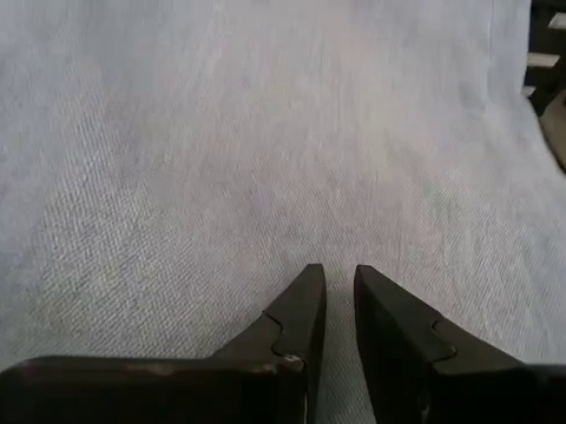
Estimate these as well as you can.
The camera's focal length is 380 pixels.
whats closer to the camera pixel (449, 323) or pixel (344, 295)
pixel (449, 323)
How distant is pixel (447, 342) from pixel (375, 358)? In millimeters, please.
23 mm
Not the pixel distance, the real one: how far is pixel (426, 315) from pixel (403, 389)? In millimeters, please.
14 mm
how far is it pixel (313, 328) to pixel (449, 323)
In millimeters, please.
25 mm
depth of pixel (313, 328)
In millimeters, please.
68 mm
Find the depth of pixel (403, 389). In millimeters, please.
65 mm
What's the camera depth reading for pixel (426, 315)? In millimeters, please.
71 mm
